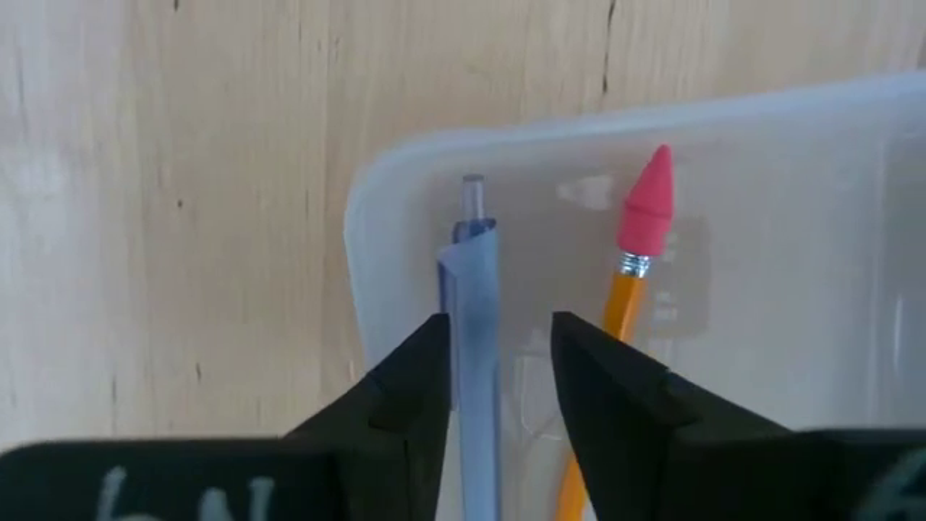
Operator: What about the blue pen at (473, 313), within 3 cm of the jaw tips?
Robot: yep
